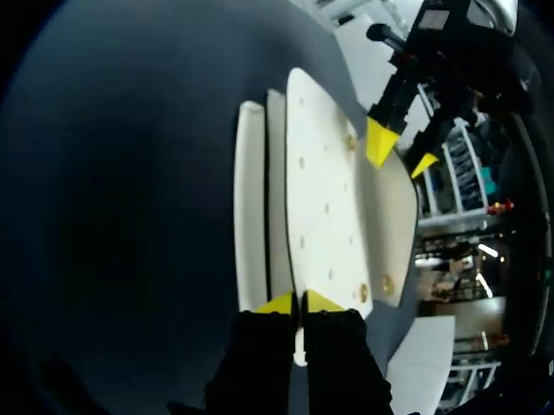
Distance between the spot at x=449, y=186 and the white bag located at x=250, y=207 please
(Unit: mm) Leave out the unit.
3036
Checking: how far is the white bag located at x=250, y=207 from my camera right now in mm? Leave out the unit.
145
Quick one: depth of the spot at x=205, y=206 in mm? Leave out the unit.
129
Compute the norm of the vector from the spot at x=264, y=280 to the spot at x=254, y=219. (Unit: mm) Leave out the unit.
43
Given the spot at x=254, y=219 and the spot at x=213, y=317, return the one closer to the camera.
spot at x=213, y=317
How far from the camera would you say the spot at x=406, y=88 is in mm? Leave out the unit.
114
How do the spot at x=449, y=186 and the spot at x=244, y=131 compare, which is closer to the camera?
spot at x=244, y=131
